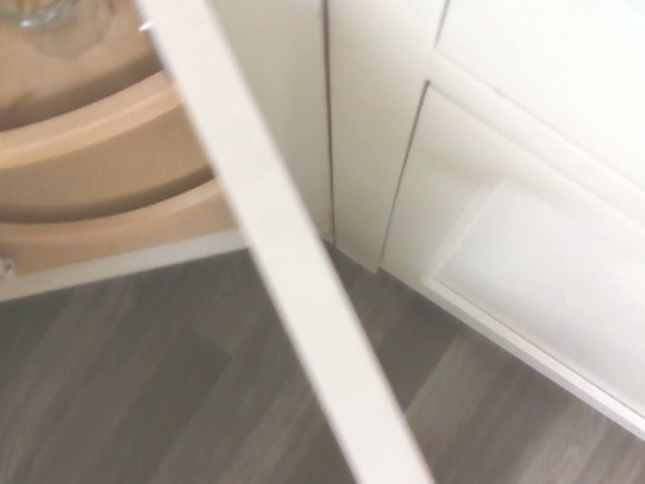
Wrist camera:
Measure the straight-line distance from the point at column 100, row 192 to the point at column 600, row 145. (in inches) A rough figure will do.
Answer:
26 inches.
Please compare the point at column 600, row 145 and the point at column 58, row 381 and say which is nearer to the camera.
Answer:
The point at column 600, row 145.
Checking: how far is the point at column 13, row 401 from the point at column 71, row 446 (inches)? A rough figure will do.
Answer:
3 inches.
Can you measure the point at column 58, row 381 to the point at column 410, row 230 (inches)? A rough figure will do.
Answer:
20 inches.
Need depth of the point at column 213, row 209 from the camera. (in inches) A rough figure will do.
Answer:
40 inches.
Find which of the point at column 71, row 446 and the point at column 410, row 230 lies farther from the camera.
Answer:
The point at column 71, row 446.
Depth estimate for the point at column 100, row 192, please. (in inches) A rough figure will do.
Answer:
39 inches.
